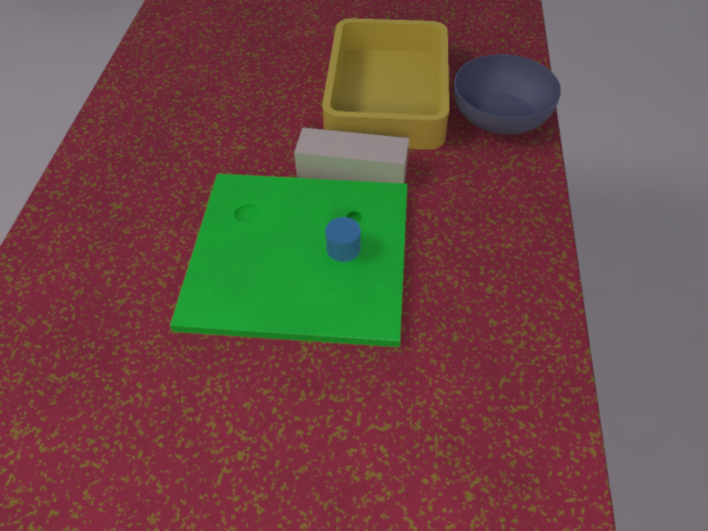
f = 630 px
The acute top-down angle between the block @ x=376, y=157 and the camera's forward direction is 80°.
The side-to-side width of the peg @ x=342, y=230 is 3.1 centimetres.
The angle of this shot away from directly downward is 38°.
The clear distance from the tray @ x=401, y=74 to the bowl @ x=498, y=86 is 0.6 centimetres.
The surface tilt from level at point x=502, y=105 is 0°.
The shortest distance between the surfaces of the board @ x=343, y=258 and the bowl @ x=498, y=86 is 10.7 centimetres.
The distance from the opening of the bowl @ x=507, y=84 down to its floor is 3.7 centimetres.
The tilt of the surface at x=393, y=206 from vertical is 90°.
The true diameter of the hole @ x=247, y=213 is 2.4 centimetres.
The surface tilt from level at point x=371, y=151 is 0°.
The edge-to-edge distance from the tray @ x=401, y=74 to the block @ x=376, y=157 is 1.7 centimetres.
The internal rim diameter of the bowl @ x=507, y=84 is 10.9 centimetres.
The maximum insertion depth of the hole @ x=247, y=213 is 0.4 centimetres.
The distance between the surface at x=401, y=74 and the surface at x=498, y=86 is 11.4 centimetres.
